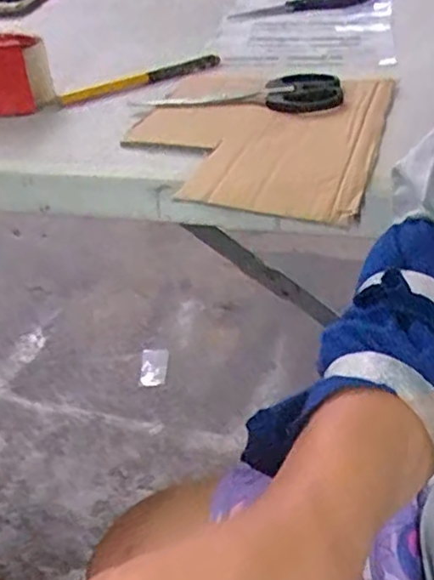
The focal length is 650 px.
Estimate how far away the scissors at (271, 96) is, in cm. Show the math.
Edge pixels: (132, 104), (342, 104)
Real span across the view: about 17.9 cm
Span in pixels = 342 - 132 = 210 px
Depth = focal length * real span / span in pixels = 650 * 17.9 / 210 = 55.4 cm
